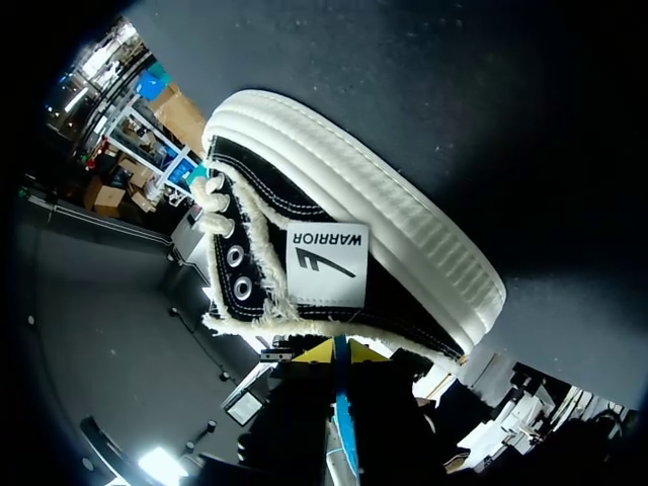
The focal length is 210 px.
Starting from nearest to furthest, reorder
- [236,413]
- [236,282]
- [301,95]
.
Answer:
[301,95] → [236,282] → [236,413]

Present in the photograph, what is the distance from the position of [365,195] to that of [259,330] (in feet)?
0.25

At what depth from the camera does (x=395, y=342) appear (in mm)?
84

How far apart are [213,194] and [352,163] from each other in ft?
0.29

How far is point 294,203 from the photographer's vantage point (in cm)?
9.3

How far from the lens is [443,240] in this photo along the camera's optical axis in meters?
0.08

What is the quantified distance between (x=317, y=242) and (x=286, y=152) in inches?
1.81

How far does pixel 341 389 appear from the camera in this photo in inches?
3.27

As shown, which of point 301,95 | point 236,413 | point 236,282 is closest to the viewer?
point 301,95

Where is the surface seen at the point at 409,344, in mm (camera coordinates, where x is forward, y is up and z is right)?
(83, -37, 31)

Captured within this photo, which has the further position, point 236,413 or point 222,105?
point 236,413

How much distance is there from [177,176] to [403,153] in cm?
332.5

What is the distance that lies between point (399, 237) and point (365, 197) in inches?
0.85

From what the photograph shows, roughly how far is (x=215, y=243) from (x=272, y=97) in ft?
0.30

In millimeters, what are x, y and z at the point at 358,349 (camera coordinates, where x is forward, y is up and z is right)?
(93, -43, 10)

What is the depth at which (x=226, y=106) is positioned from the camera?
10.1cm

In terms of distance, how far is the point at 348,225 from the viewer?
0.273 feet

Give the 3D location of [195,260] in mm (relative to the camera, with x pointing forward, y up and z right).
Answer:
(3420, -49, -2709)

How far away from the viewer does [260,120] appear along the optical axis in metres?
0.09

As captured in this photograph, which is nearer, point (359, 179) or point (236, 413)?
point (359, 179)

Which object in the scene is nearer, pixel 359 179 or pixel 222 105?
pixel 359 179

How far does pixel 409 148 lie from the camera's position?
0.209 feet

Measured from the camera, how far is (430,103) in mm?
41
